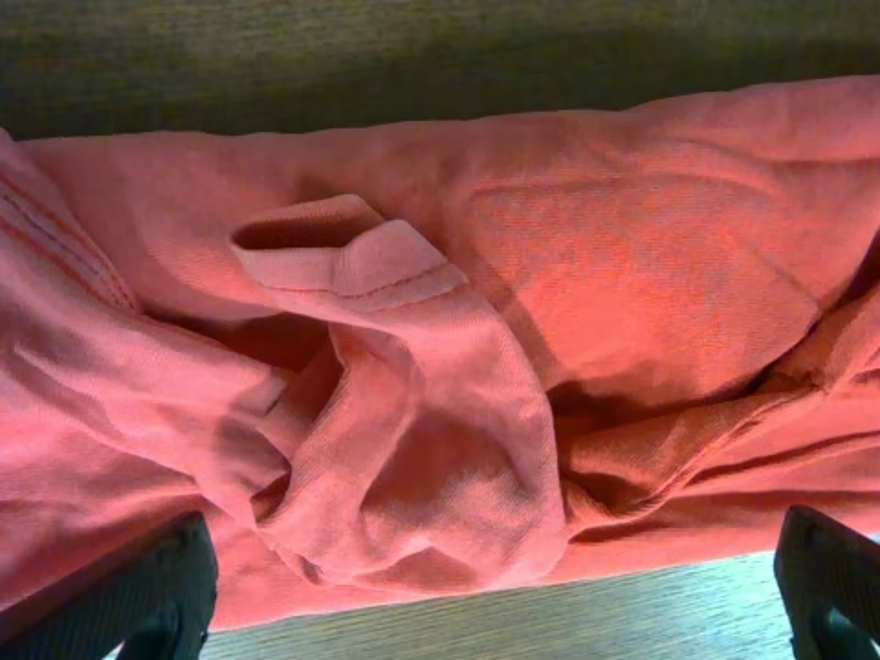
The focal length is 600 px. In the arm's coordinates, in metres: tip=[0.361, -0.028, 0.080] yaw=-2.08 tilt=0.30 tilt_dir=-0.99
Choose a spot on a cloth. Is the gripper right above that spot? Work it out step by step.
Cloth: pixel (492, 349)
Where the gripper would land: (463, 420)
Offset right in the image ≈ 0.005 m
Offset up in the image ≈ 0.021 m
Image right, in the arm's axes = (cos(yaw), sin(yaw)) = (cos(-2.08), sin(-2.08)) = (-0.487, -0.873)
Image up, in the arm's axes = (-sin(yaw), cos(yaw)) = (0.873, -0.487)
Move = offset right × image right + offset up × image up = 0.005 × (-0.487, -0.873) + 0.021 × (0.873, -0.487) = (0.016, -0.015) m
Target = tip + move = (0.361, -0.028) + (0.016, -0.015) = (0.377, -0.043) m
Distance to move = √(0.016² + (-0.015)²) = 0.022 m
Lined up (within 0.02 m)? 0.022 ≥ 0.02, so no
